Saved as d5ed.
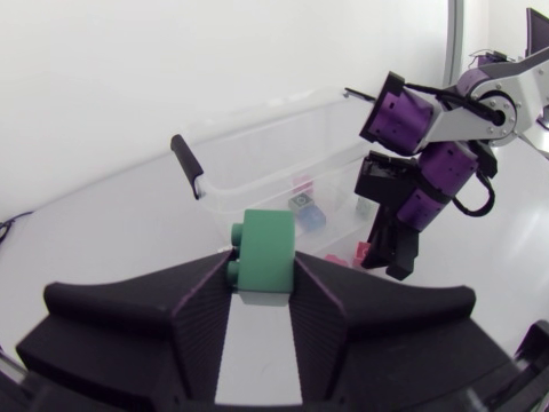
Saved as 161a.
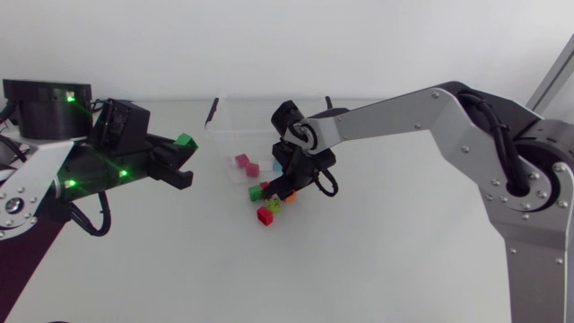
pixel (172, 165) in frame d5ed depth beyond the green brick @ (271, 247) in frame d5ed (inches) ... 19.4
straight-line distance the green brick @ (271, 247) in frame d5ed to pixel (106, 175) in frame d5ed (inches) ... 25.8
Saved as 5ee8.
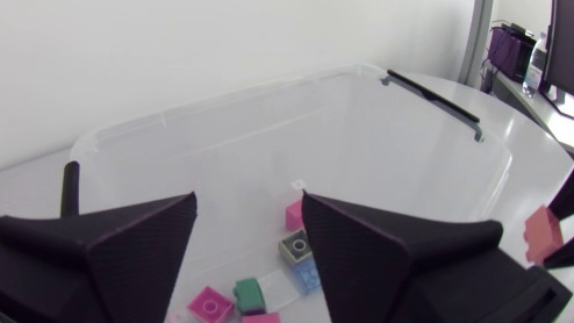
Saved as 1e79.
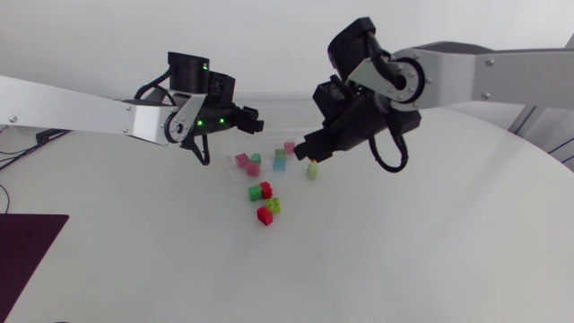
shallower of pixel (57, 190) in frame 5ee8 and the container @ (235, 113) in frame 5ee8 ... pixel (57, 190) in frame 5ee8
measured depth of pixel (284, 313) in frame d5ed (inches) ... 11.9
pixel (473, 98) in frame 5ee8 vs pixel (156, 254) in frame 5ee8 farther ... pixel (473, 98) in frame 5ee8
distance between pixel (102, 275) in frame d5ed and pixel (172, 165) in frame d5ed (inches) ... 12.8
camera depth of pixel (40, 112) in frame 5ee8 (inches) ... 12.5
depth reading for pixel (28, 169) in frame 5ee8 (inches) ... 12.6
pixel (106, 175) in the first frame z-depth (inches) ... 22.6
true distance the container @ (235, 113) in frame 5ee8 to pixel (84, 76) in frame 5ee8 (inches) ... 11.8
